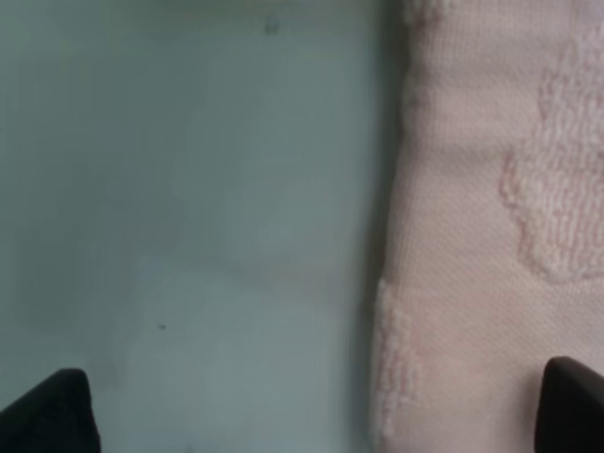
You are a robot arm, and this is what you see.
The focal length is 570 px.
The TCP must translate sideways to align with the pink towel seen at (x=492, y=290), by 0.036 metres to the right.
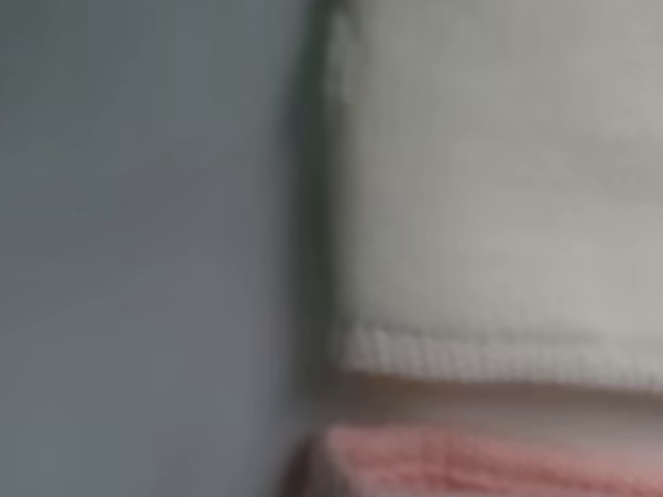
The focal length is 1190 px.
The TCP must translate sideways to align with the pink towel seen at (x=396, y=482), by 0.016 metres to the right.
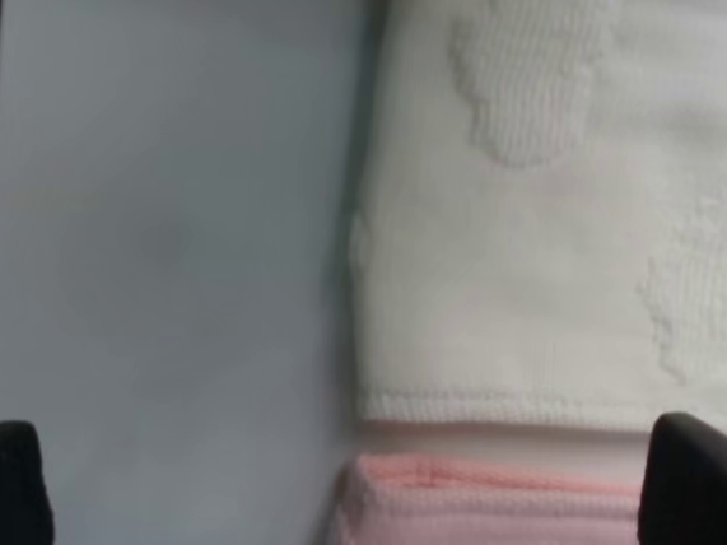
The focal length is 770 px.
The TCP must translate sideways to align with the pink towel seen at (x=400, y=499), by 0.014 metres to the right.
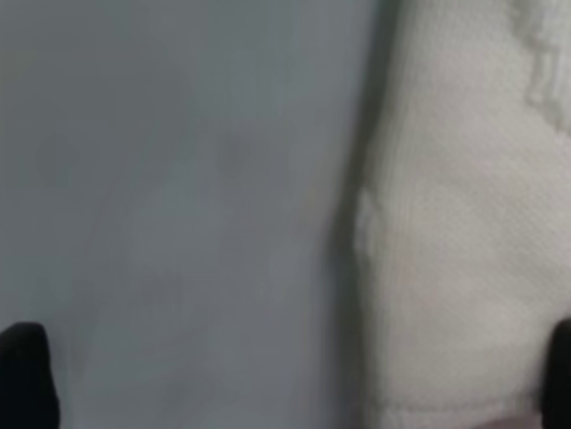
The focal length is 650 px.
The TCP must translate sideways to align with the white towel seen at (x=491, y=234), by 0.031 metres to the right.
